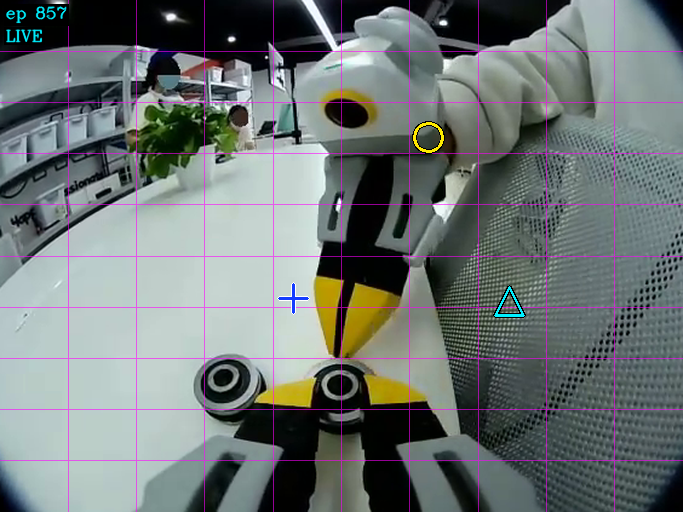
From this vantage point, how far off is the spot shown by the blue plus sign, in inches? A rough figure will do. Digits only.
9
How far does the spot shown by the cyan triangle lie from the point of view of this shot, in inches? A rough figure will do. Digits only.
7
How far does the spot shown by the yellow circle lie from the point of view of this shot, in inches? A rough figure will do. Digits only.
5
